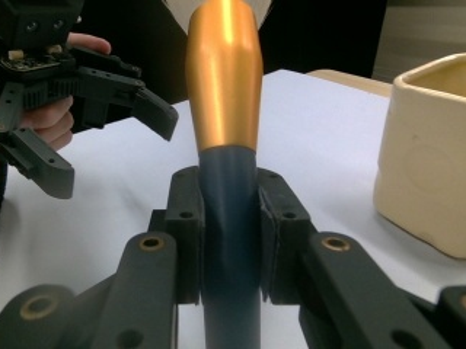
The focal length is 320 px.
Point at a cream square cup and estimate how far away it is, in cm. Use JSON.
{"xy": [440, 183], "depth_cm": 19.1}
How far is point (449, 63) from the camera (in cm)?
21.7
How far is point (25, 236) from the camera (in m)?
0.299
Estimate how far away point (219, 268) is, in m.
0.074
